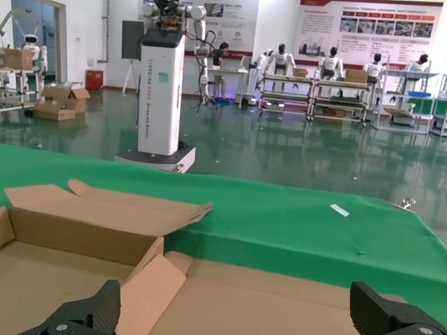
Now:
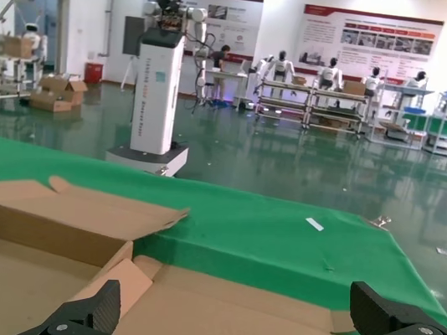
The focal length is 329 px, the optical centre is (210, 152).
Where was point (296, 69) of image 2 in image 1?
[297, 61]
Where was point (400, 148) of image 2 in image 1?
[407, 133]
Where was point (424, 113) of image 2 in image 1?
[429, 96]
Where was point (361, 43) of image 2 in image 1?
[360, 30]
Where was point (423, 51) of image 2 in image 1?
[423, 34]
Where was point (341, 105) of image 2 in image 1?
[345, 94]
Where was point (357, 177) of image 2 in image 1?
[365, 165]
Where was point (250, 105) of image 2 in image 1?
[253, 101]
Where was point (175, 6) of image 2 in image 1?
[173, 5]
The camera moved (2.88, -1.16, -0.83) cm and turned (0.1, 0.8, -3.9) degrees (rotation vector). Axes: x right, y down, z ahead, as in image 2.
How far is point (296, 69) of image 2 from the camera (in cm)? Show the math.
Same point in image 1: (297, 61)
Lens distortion: small
With the camera's turn undone = (297, 61) rotated by (-0.1, -0.8, 3.9) degrees = (298, 68)
Disparity in x = 298 − 296 = 2 px, too small to triangulate
Estimated depth ≈ 661.0 cm
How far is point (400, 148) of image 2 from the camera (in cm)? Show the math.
Same point in image 1: (407, 133)
Lens distortion: small
With the camera's turn undone = (407, 133) rotated by (-0.1, -0.8, 3.9) degrees = (402, 147)
Disparity in x = 402 − 400 = 2 px, too small to triangulate
Estimated depth ≈ 569.1 cm
